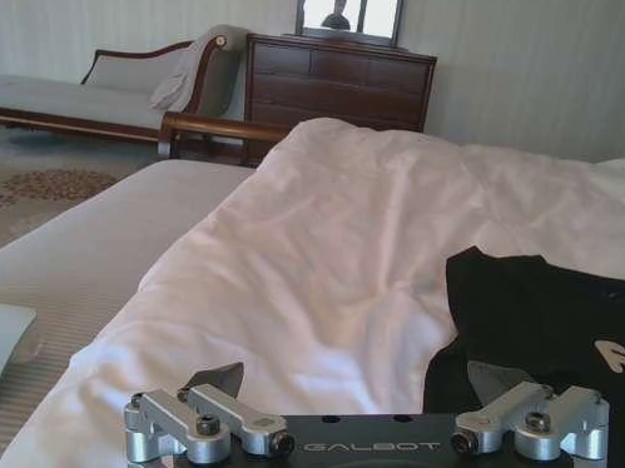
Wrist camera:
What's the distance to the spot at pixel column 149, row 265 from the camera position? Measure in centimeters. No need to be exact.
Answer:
95
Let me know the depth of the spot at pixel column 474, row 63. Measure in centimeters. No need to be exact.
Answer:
340
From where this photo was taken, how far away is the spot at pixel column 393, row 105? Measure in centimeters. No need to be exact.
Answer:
309
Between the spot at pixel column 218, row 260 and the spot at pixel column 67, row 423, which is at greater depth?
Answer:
spot at pixel column 218, row 260
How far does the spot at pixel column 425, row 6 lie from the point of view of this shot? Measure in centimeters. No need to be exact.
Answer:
332
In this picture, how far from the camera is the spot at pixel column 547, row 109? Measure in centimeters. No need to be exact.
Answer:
344
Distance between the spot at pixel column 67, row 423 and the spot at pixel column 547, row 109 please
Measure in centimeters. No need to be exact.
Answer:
375
